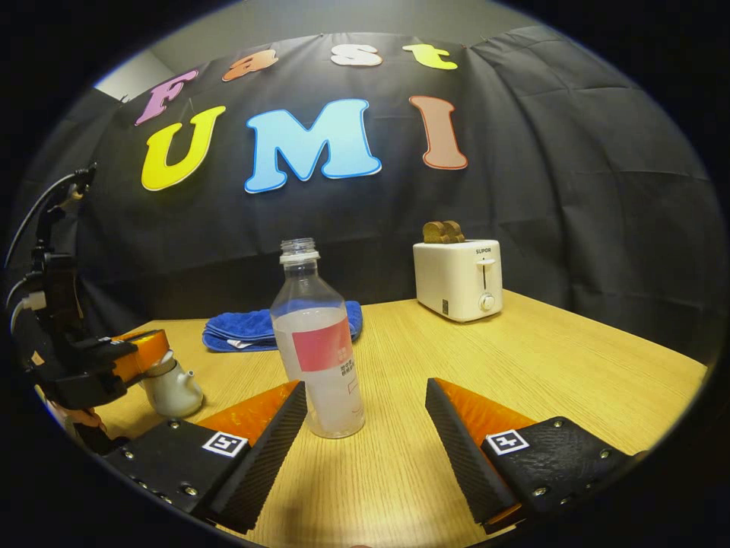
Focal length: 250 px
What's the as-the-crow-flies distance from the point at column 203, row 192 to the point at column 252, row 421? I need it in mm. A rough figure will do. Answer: It's about 673 millimeters.
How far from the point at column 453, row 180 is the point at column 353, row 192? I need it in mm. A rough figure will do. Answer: approx 281 millimeters
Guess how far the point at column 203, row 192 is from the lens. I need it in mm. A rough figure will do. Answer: 524 millimeters or so.
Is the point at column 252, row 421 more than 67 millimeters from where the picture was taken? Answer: yes
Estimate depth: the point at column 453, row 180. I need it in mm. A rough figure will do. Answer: Close to 595 millimeters.
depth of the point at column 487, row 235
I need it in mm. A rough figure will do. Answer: Around 624 millimeters.
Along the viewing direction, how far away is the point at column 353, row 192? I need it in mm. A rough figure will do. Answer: It's about 569 millimeters away.
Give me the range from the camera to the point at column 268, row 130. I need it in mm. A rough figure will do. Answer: Roughly 524 millimeters.
